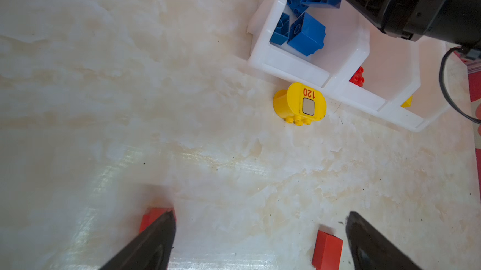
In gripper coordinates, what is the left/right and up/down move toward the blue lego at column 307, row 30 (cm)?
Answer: right by 6.4 centimetres / up by 7.2 centimetres
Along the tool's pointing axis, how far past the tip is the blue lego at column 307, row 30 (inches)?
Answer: 7.9 inches
